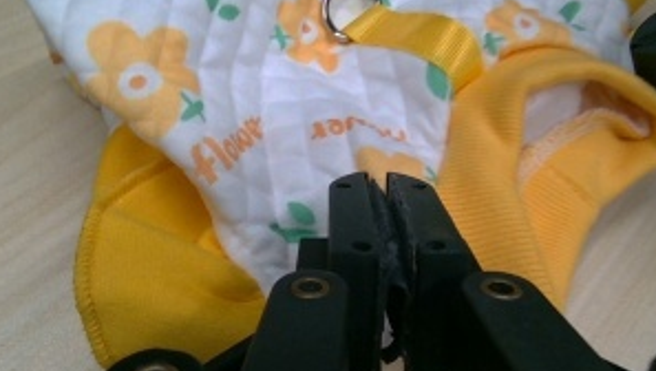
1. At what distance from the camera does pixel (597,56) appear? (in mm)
164 millimetres
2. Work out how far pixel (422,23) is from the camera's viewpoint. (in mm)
153 millimetres
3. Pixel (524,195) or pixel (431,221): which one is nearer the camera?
Pixel (431,221)
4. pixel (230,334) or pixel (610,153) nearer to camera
Pixel (230,334)
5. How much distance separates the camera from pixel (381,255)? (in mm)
76 millimetres
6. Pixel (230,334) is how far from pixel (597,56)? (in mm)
153 millimetres
